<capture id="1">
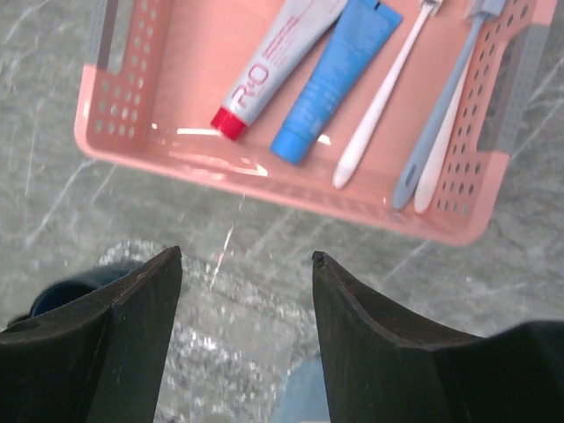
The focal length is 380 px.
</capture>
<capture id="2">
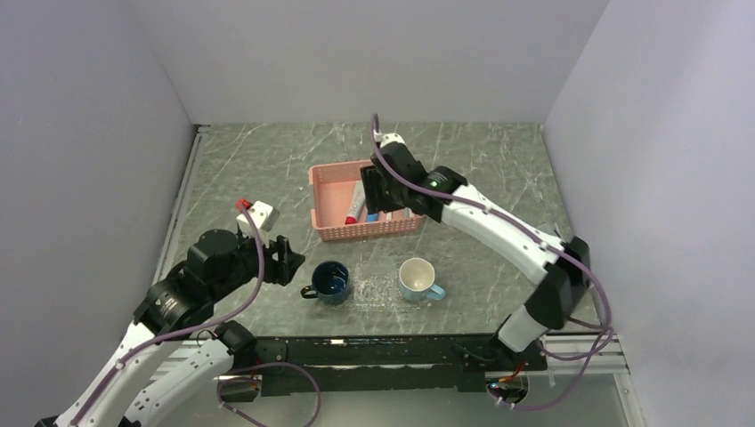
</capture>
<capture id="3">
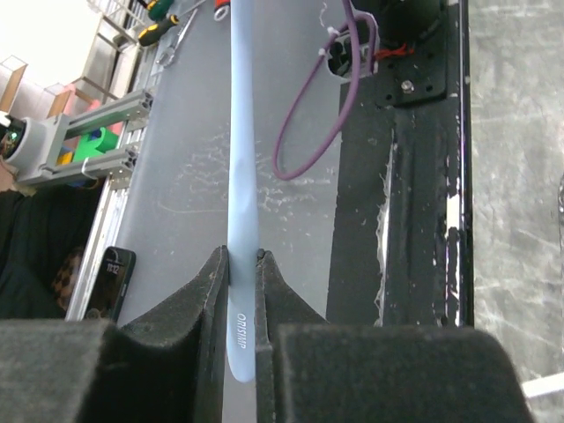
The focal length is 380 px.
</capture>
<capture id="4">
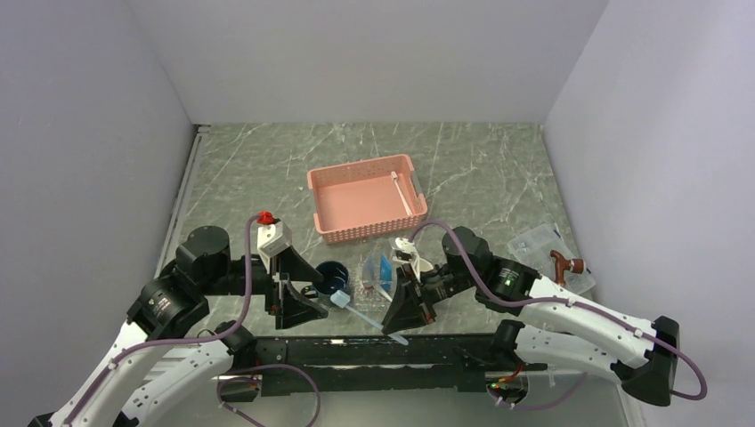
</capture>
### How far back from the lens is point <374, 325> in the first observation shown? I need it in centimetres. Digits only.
7.7

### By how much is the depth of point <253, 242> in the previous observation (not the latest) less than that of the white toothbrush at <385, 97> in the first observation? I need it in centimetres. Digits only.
18.1

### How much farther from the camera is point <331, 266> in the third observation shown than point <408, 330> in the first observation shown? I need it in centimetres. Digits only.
31.0

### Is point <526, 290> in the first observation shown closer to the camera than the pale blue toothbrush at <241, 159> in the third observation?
Nope.

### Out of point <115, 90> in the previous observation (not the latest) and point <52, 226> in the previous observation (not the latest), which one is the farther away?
point <115, 90> in the previous observation (not the latest)

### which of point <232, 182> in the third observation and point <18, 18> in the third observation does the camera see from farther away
point <18, 18> in the third observation

